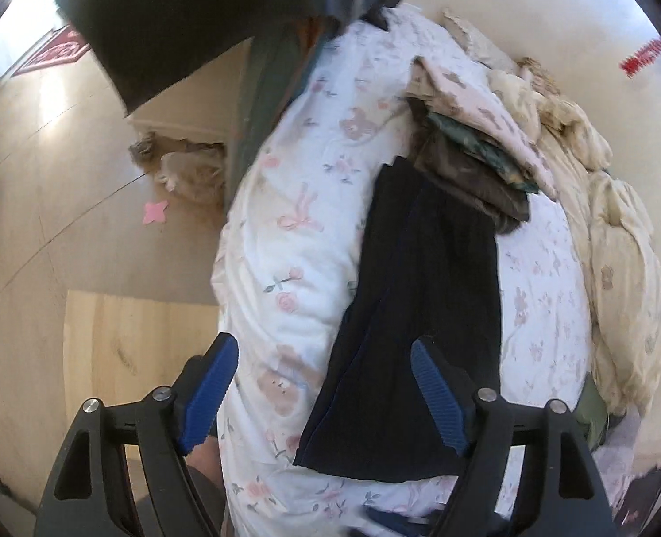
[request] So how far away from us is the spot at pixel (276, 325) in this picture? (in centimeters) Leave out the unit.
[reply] 23.2
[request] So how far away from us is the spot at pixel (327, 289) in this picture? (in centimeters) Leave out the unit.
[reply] 25.1
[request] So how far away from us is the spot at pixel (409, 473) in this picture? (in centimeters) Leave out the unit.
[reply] 20.4
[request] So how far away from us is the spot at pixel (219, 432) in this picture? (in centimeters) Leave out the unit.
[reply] 23.3
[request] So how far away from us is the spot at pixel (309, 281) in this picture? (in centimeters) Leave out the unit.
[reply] 24.7
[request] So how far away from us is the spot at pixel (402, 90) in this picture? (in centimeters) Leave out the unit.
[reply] 40.4
